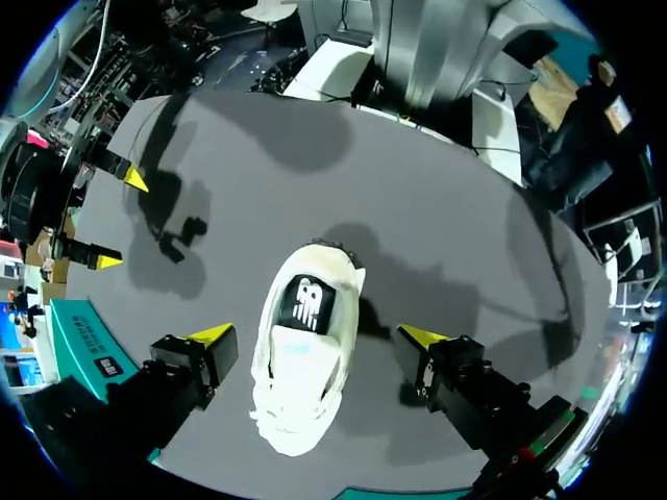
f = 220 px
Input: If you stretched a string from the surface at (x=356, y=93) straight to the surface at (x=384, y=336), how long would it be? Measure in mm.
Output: approximately 712 millimeters
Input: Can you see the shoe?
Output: yes
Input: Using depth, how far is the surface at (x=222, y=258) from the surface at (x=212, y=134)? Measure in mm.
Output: approximately 239 millimeters
